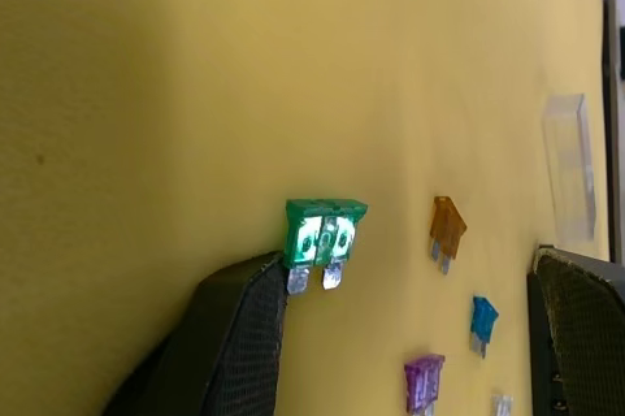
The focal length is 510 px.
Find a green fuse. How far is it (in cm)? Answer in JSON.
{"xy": [320, 224], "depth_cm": 9.8}
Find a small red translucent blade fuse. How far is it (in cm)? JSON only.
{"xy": [447, 230], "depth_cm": 16.3}
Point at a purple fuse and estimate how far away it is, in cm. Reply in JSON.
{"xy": [421, 371], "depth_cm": 13.6}
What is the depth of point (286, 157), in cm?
10.2
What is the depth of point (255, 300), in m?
0.068
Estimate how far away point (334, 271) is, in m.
0.105
